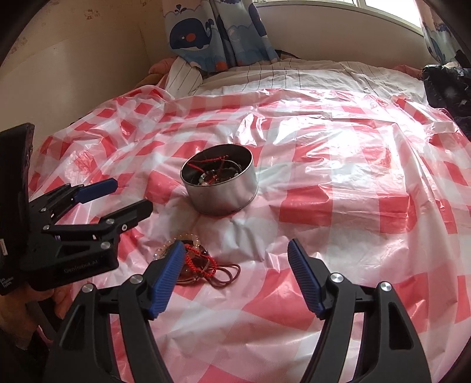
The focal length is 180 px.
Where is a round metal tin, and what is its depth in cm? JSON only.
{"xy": [223, 194], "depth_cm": 20.5}
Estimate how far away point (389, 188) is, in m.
0.161
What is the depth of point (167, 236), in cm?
21.1
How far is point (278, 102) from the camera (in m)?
0.430
